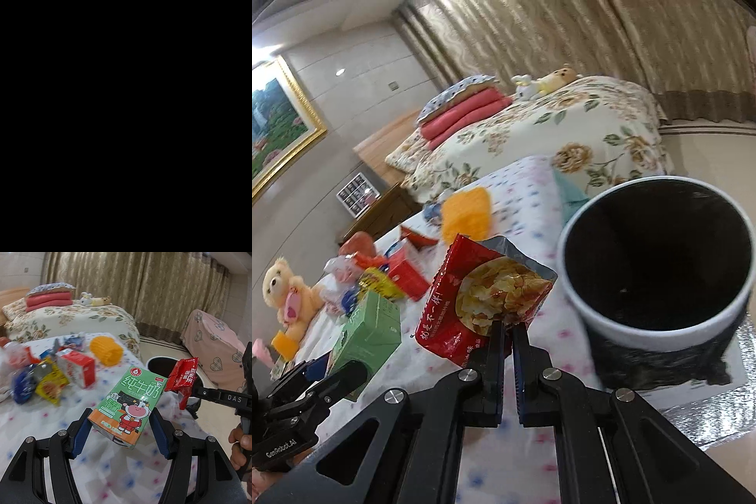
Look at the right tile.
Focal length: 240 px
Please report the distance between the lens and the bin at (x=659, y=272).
28.3 cm, roughly.
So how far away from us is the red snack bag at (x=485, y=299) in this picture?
It's roughly 10.5 cm from the lens.
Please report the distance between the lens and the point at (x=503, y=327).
Roughly 10.4 cm.
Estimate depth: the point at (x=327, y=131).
Somewhere near 127.0 cm.
